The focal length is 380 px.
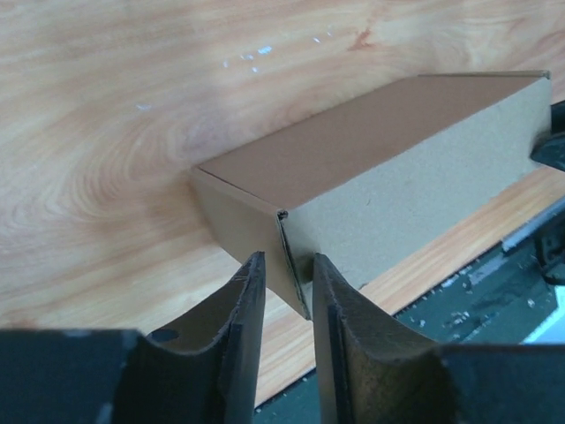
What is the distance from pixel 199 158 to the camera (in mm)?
216

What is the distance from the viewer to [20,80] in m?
0.174

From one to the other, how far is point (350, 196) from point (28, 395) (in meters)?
0.129

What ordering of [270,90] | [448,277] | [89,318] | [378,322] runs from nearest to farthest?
1. [378,322]
2. [89,318]
3. [270,90]
4. [448,277]

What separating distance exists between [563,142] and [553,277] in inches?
9.79

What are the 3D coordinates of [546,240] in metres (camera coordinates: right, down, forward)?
(0.268, 0.029, 0.378)

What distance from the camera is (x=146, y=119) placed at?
0.659 feet

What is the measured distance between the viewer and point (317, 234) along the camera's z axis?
0.476 feet

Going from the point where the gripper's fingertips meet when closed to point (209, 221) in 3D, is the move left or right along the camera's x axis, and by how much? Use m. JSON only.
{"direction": "left", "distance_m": 0.043}

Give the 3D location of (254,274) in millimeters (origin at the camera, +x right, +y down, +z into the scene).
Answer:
(-8, 19, 117)

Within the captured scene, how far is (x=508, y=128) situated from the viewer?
0.627 feet

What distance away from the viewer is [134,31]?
0.635ft

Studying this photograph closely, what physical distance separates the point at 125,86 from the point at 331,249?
134mm

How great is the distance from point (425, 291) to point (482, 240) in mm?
81

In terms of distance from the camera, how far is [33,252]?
18.3cm

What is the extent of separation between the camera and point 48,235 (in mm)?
186

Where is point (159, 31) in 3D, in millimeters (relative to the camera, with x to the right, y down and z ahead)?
(-64, -94, 199)

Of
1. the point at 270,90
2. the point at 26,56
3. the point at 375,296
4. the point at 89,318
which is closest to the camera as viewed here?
the point at 26,56

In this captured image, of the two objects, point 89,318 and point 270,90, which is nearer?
point 89,318

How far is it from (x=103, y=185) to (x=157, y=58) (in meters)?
0.072

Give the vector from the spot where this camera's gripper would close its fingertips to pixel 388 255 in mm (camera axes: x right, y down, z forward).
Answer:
(44, 0, 16)

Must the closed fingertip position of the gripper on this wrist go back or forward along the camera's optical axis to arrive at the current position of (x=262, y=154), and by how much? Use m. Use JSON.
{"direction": "forward", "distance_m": 0.052}

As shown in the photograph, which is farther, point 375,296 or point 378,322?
point 375,296

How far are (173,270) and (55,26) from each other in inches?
5.22

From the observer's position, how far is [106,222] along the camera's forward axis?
0.647 feet

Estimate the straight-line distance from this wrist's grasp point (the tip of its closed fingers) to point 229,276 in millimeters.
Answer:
92

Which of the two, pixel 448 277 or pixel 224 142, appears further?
pixel 448 277
